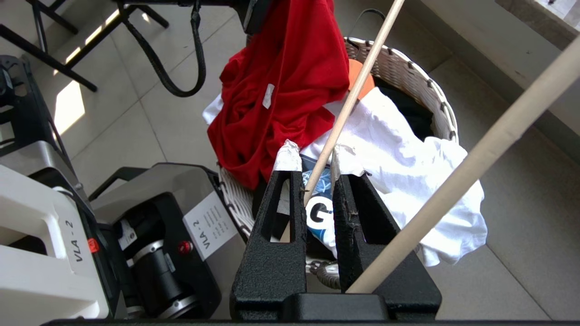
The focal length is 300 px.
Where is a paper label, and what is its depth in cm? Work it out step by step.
Pixel: (212, 230)
Endpoints: (197, 204), (220, 247)
Size in pixels = sqrt((220 - 197)^2 + (247 - 204)^2) = 49 px
Real size: about 9.9 cm
Depth = focal length * real size / size in pixels = 300 * 9.9 / 49 = 60.6 cm
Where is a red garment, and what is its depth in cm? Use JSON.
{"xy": [292, 58], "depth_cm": 36.3}
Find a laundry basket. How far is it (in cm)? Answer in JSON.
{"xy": [395, 69], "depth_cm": 43.6}
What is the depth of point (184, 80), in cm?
103.2
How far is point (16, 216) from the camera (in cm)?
38.6
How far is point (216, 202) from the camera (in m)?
0.574
